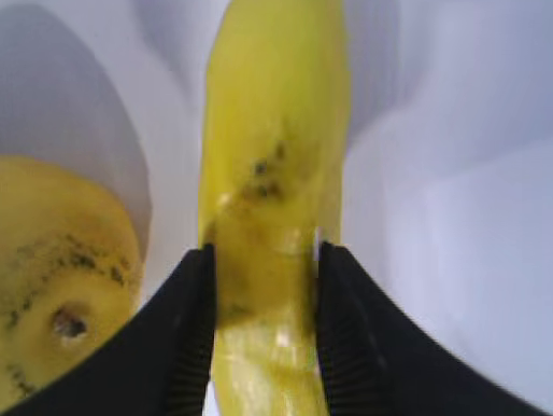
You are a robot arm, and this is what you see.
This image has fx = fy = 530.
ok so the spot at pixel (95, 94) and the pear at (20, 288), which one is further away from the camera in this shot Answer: the spot at pixel (95, 94)
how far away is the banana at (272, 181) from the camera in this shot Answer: 4.2 in
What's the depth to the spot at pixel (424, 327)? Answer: 6.3 in
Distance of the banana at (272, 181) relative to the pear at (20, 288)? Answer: 2.5 in
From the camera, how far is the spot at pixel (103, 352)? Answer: 3.1 in
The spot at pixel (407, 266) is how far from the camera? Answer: 6.1 in
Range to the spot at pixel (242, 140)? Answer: 4.3 in
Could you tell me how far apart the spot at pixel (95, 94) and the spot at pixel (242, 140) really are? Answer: 2.9 in
